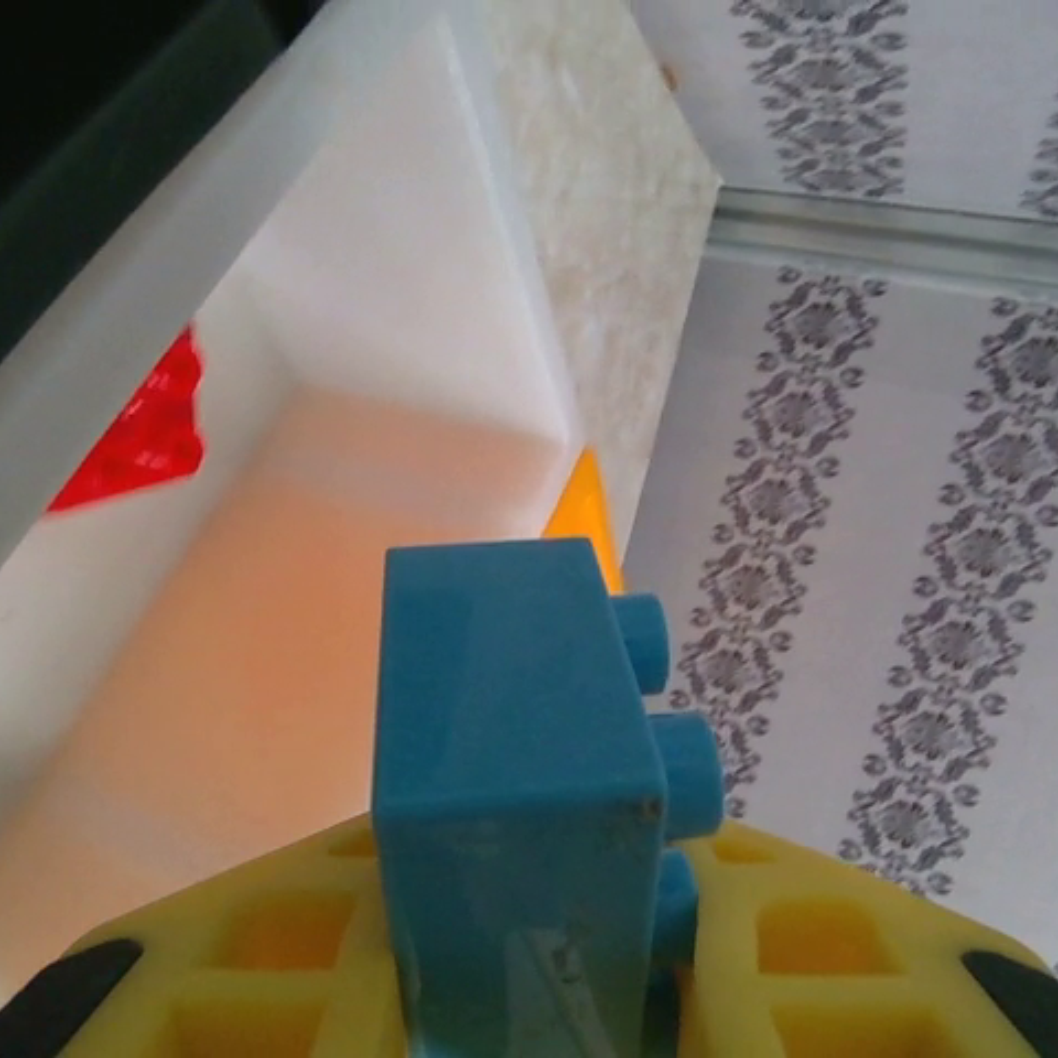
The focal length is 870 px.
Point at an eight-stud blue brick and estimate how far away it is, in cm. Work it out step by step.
Location: (530, 792)
Opposite edges: (373, 799), (721, 799)
Size in the image = 721 - 373 = 348 px
True size: about 2.8 cm
Distance from the camera = focal length * true size / size in the image = 870 * 2.8 / 348 = 7.0 cm
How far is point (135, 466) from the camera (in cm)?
16.1
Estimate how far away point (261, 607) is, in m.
0.20
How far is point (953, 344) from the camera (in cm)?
53.9
